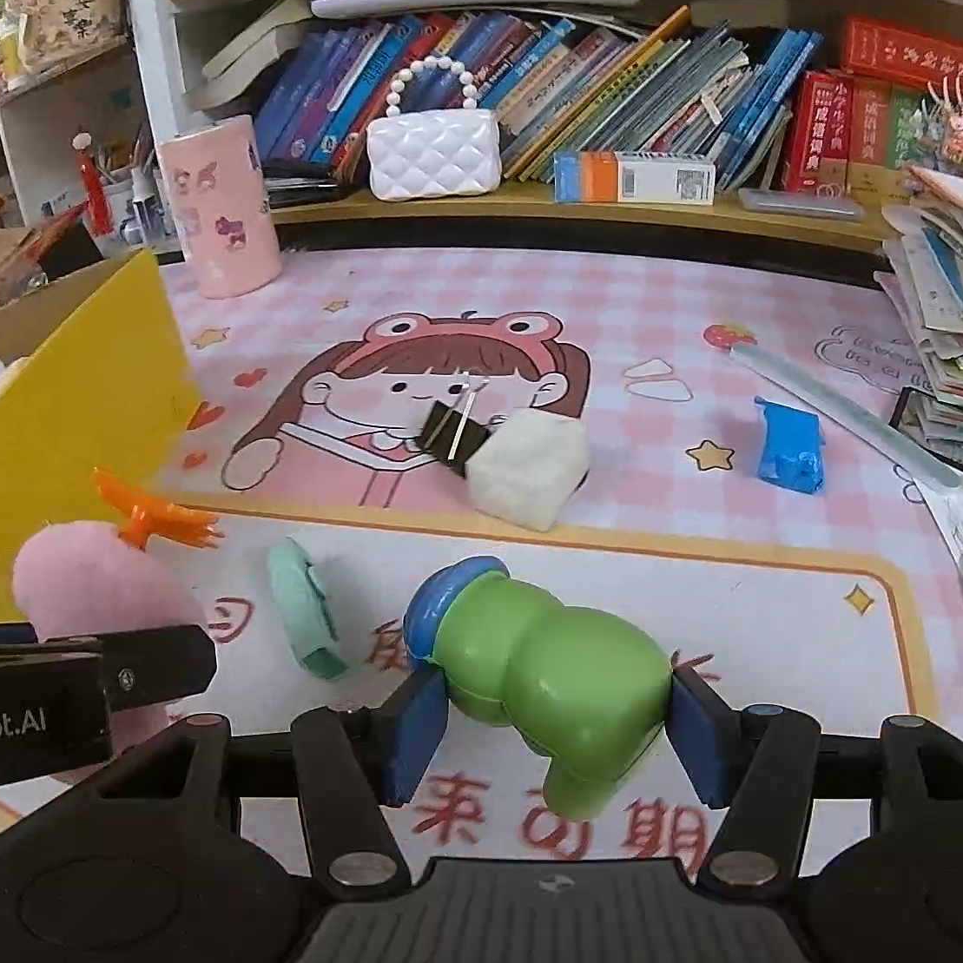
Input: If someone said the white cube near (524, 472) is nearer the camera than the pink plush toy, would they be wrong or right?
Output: wrong
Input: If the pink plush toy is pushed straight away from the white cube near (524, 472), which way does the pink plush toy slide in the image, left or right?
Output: left
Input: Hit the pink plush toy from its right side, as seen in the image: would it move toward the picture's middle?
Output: no
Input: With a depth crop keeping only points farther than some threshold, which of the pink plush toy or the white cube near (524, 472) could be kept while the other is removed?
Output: the white cube
